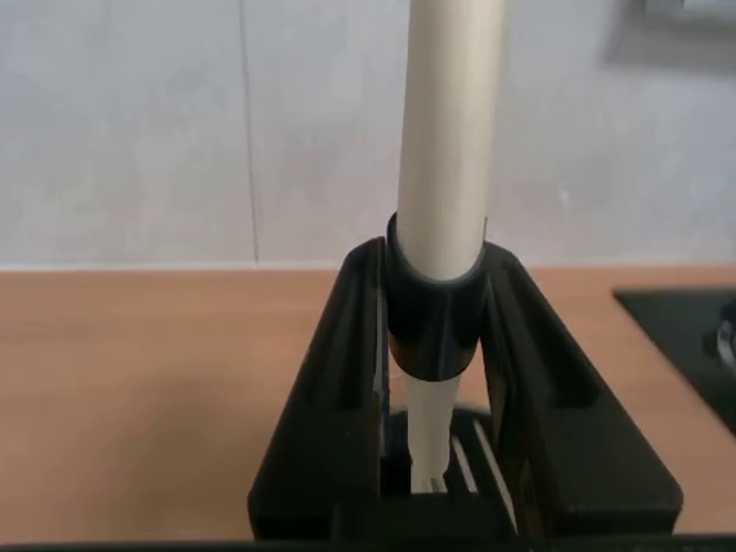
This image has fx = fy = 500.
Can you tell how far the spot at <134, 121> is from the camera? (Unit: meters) I'd say 0.606 meters.
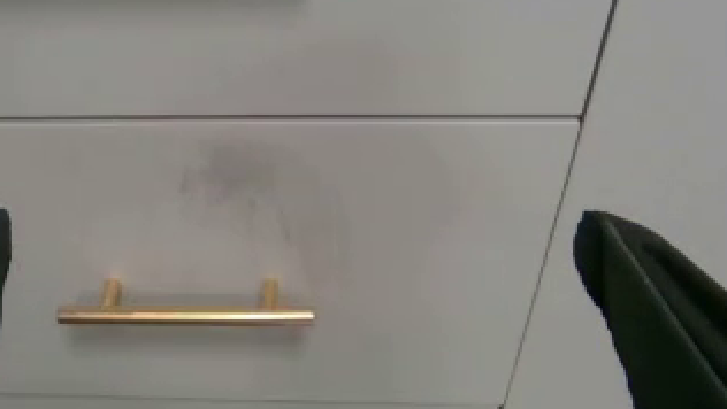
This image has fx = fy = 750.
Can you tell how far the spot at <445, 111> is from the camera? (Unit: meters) I'd say 0.401 meters.
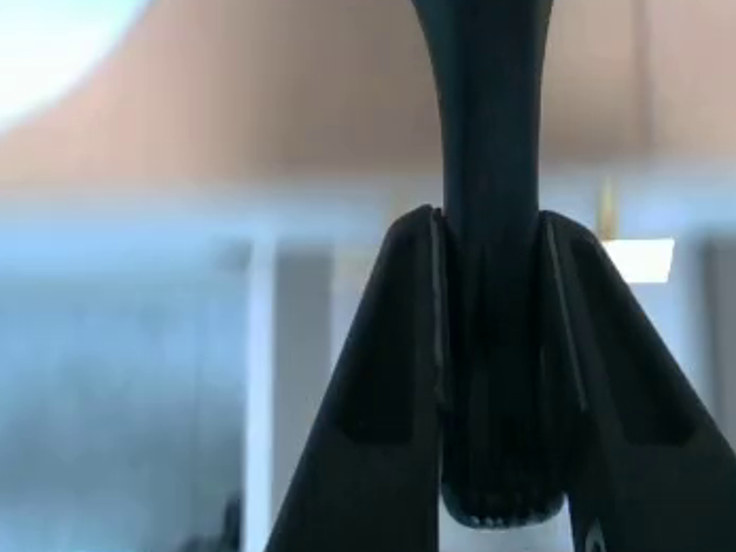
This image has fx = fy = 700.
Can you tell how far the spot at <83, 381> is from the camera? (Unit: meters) I'd say 1.175 meters.
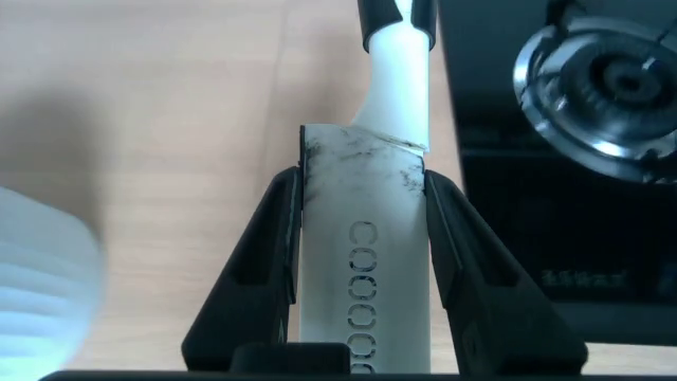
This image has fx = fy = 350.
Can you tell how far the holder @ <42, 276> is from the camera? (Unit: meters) I'd say 0.250 meters.
